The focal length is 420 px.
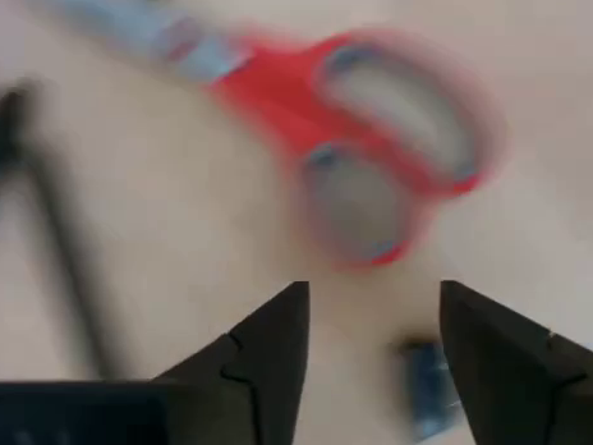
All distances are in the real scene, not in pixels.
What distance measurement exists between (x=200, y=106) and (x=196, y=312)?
0.08m

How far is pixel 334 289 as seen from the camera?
152mm

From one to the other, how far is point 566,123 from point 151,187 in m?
0.15

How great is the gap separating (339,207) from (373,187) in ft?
0.05

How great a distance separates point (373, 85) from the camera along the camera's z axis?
147 mm

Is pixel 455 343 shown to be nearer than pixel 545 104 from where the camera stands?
Yes

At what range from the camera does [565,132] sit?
0.14 metres

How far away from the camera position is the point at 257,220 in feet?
0.51

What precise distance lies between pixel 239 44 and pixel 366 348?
12.1cm

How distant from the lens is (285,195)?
15.3 cm

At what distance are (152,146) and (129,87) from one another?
0.02 metres

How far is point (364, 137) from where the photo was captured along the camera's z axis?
0.15 m

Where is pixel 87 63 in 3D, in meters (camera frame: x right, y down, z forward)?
(-0.077, -0.059, 0.159)

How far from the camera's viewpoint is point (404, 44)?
5.73 inches

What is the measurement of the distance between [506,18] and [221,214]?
0.12 m

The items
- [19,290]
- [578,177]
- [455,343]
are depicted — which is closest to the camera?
[455,343]

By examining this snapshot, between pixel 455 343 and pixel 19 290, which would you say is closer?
pixel 455 343

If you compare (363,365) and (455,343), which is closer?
(455,343)

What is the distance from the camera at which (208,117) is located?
15.5cm

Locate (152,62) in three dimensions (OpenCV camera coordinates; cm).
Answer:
(-5.2, -5.9, 15.6)

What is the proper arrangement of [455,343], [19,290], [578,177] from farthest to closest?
[19,290], [578,177], [455,343]

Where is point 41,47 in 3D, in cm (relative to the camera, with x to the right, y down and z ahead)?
(-9.4, -6.5, 16.1)

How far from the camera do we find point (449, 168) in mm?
145
